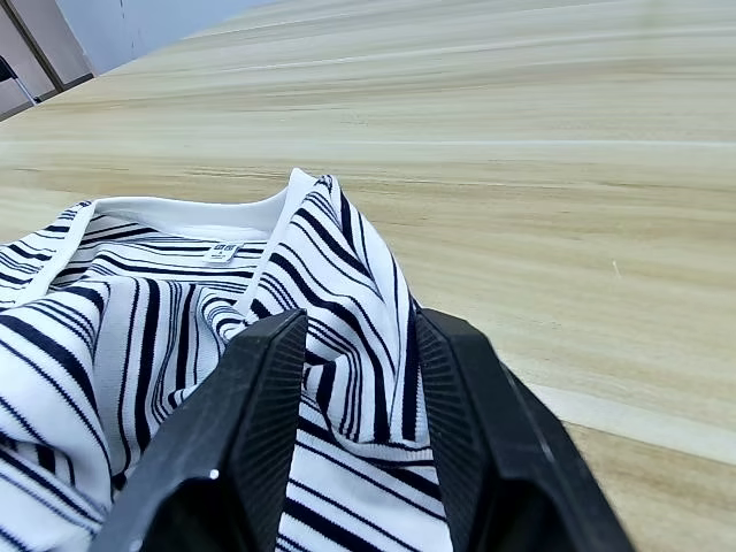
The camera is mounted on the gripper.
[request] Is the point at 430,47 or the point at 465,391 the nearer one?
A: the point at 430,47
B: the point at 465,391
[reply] B
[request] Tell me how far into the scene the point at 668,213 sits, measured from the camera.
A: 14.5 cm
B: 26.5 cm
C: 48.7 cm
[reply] A
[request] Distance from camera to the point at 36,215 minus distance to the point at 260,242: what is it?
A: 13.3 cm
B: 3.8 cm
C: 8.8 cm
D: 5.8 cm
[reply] C
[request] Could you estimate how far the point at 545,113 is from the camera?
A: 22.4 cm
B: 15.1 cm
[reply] A
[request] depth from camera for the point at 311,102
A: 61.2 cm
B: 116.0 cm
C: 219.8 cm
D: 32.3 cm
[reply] D
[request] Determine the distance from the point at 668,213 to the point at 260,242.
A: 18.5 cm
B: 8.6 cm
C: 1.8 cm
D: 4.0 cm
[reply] A
